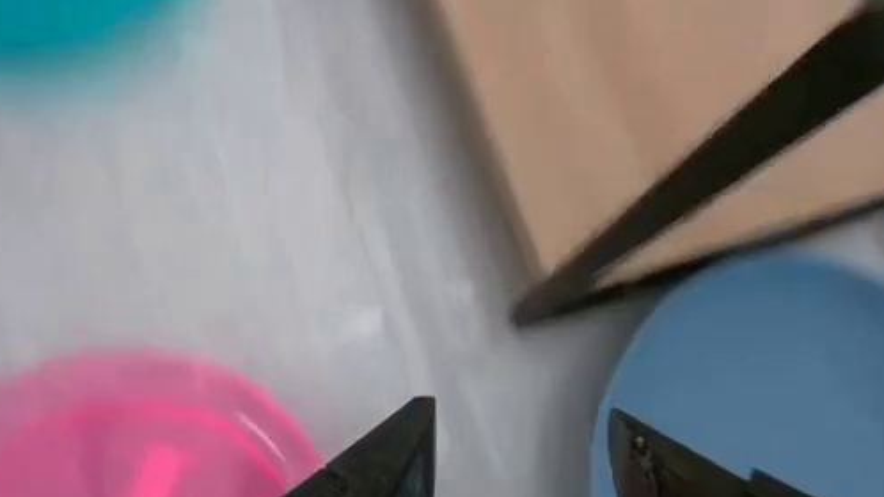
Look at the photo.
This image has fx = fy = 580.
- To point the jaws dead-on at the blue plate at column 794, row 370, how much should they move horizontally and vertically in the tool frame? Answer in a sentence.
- It's 13.9cm to the right and 5.6cm down in the gripper's frame.
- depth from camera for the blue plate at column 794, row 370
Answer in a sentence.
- The depth is 25.7cm.
